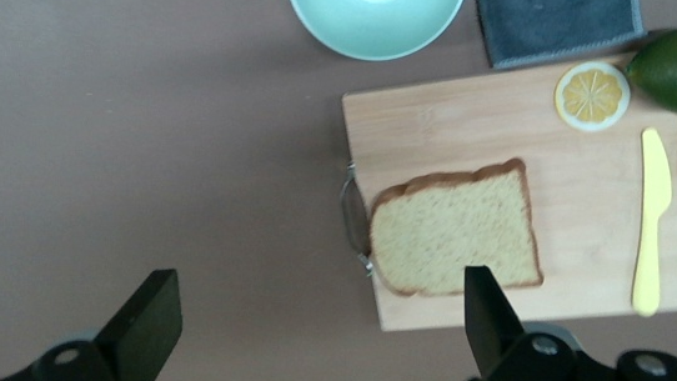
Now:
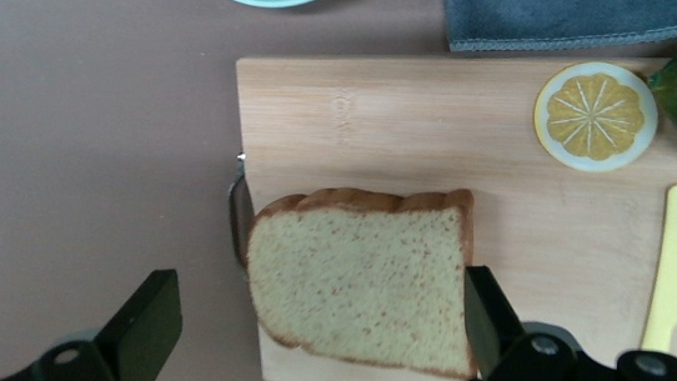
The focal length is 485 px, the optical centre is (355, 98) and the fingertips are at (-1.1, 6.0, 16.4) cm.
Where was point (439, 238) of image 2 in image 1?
[507, 193]
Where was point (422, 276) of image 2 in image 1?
[499, 221]
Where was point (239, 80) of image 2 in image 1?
[345, 111]
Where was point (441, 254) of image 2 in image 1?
[510, 203]
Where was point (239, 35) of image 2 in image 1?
[339, 82]
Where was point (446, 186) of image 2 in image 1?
[502, 158]
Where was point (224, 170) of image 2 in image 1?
[333, 180]
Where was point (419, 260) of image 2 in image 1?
[495, 211]
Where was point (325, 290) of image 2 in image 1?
[432, 247]
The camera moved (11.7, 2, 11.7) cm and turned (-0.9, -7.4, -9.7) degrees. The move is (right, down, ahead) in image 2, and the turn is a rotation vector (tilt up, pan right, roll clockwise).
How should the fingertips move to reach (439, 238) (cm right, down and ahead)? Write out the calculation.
In image 1: (507, 193)
Lens distortion: small
Corrected for the turn = (507, 193) rotated by (0.9, 7.4, 9.7) degrees = (559, 220)
Shift in x = 559 − 439 = 120 px
Pixels from centre = 559 − 355 = 204 px
Depth = (focal length × move right − pixels from centre × move ahead) / shift = (485 × 11.7 − 204 × 11.7) / 120 = (5674.5 − 2386.8) / 120 = 3287.7 / 120 = 27.4 cm
Right of the camera = (x − centre x) × depth / focal length = (439 − 355) × 27.4 / 485 = 4.7 cm
Down from the camera = (y − centre y) × depth / focal length = (238 − 98) × 27.4 / 485 = 7.9 cm
From the fingertips = (right, down, depth) − fingertips = (4.7, 7.9, 27.4) − (-1.1, 6.0, 16.4) = (5.8, 1.9, 11.0) cm
Between the fingers? no
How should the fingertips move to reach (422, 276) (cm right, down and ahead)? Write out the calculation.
In image 1: (499, 221)
Lens distortion: small
Corrected for the turn = (499, 221) rotated by (0.9, 7.4, 9.7) degrees = (546, 247)
Shift in x = 546 − 422 = 124 px
Pixels from centre = 546 − 355 = 191 px
Depth = (focal length × move right − pixels from centre × move ahead) / shift = (485 × 11.7 − 191 × 11.7) / 124 = (5674.5 − 2234.7) / 124 = 3439.8 / 124 = 27.7 cm
Right of the camera ≈ 3.9 cm
Down from the camera ≈ 10.3 cm
From the fingertips = (right, down, depth) − fingertips = (3.9, 10.3, 27.7) − (-1.1, 6.0, 16.4) = (5.0, 4.3, 11.3) cm
Between the fingers? no
